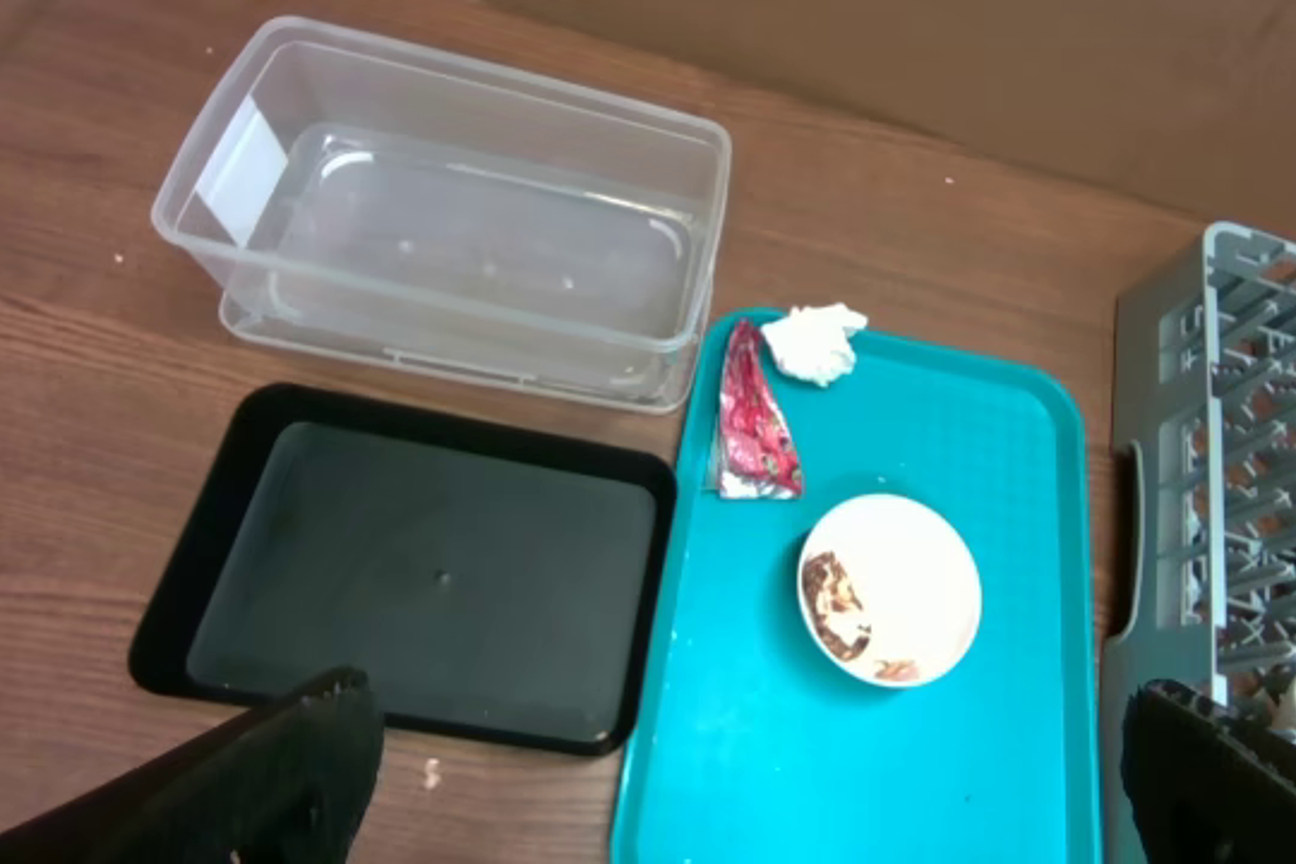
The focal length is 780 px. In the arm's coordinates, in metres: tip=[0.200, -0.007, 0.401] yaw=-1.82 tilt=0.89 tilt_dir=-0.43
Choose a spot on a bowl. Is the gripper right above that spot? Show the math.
Bowl: at (889, 589)
Where the gripper would land: (603, 757)
Gap right in the picture ≈ 0.177 m
Gap up in the picture ≈ 0.107 m
Picture right, in the arm's axes = (cos(yaw), sin(yaw)) = (cos(-1.82), sin(-1.82)) = (-0.247, -0.969)
Picture up, in the arm's axes = (-sin(yaw), cos(yaw)) = (0.969, -0.247)
Move = gap right × picture right + gap up × picture up = 0.177 × (-0.247, -0.969) + 0.107 × (0.969, -0.247) = (0.060, -0.198) m
Target = tip + move = (0.200, -0.007) + (0.060, -0.198) = (0.260, -0.205) m
Length of the move = √(0.060² + (-0.198)²) = 0.207 m
Lined up (within 0.02 m)? 0.207 ≥ 0.02, so no
